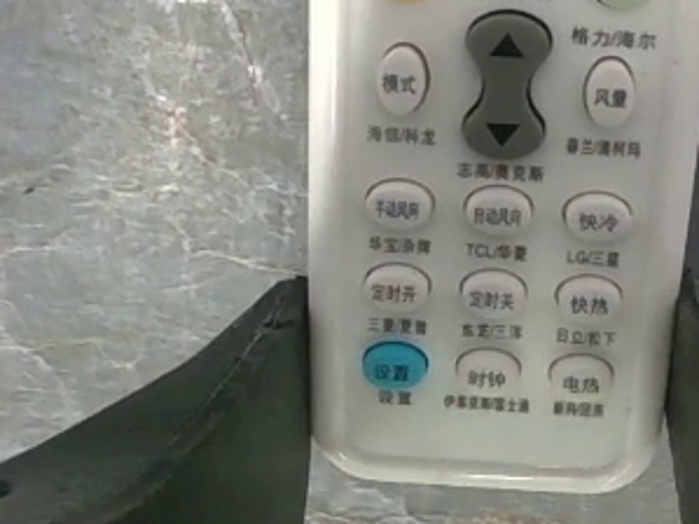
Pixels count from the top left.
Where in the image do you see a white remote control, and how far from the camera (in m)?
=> (522, 40), 0.115 m
